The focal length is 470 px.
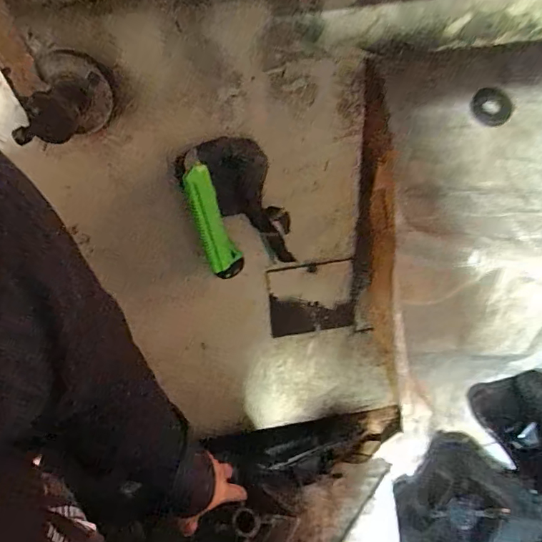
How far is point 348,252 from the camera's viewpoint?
609 mm

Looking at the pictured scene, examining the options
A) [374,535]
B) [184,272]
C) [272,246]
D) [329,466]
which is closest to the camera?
[272,246]

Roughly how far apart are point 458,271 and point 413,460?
0.32 metres

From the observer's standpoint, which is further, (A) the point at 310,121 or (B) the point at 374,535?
(B) the point at 374,535

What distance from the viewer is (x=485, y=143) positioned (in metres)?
0.80

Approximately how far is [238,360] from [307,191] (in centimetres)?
28.9

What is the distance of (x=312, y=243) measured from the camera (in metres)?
0.59

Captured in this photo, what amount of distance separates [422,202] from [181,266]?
39.5 centimetres

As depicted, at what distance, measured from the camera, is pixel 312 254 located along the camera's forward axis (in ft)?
1.97

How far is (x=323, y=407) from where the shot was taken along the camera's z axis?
2.580 feet

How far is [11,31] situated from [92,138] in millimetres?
132

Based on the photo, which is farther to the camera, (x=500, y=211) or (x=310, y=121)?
(x=500, y=211)

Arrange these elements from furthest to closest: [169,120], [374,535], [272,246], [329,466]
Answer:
[329,466] > [374,535] > [272,246] > [169,120]

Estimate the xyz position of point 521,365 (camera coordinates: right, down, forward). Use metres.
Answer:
(0.412, 0.156, 0.766)

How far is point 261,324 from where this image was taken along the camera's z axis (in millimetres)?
661

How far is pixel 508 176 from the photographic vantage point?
2.523 ft

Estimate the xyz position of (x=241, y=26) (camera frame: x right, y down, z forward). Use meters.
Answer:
(-0.027, -0.225, 0.429)

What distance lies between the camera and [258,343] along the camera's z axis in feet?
2.24

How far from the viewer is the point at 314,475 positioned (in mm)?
757

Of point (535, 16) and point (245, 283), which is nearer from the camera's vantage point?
point (535, 16)

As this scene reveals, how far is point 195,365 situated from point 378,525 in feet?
1.16

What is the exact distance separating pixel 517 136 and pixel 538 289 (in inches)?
11.87

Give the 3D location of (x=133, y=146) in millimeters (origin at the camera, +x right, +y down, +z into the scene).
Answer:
(-142, -128, 481)
